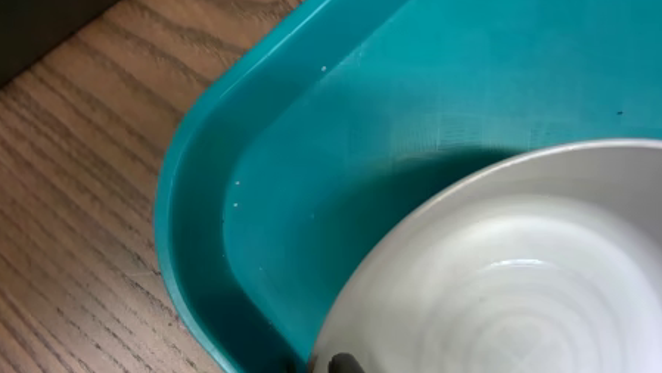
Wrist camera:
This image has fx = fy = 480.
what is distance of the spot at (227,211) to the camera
13.9 centimeters
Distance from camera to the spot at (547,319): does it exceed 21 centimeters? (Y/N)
N
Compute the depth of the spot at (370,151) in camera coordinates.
14.0 centimeters
